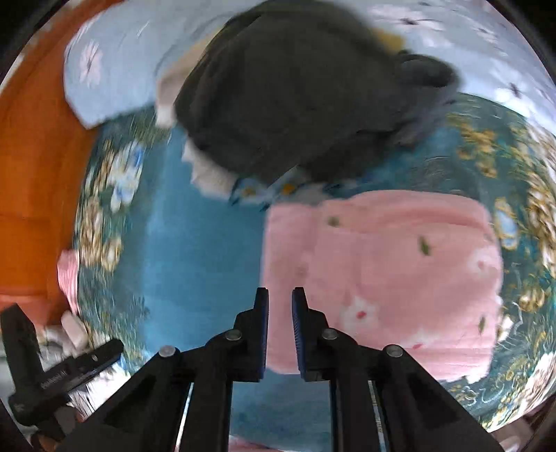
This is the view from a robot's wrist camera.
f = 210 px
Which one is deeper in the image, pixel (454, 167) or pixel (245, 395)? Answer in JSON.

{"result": "pixel (245, 395)"}

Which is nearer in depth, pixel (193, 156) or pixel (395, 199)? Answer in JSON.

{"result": "pixel (395, 199)"}

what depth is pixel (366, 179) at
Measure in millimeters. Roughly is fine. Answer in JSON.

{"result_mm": 273}

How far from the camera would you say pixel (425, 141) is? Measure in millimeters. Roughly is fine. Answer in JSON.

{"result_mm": 246}

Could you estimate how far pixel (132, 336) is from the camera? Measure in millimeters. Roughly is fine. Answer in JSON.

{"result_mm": 385}

